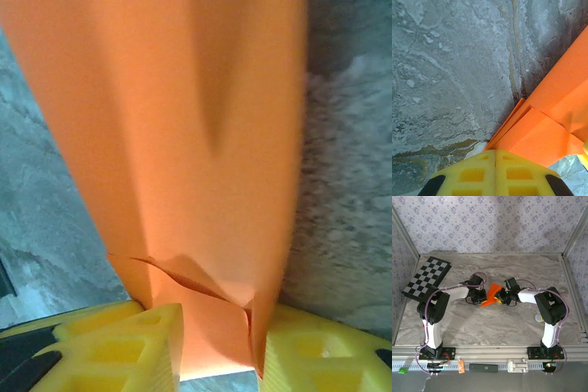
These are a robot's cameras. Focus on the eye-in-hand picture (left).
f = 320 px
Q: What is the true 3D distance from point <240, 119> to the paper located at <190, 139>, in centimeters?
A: Somewhere around 1.7 centimeters.
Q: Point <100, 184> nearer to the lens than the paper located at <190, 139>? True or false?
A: false
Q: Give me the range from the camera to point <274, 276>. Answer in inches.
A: It's about 3.2 inches away.
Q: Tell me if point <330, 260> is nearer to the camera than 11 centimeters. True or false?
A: true
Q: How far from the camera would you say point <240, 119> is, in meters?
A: Close to 0.069 meters.
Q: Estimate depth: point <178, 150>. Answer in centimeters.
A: The camera is 8.6 centimeters from point <178, 150>.
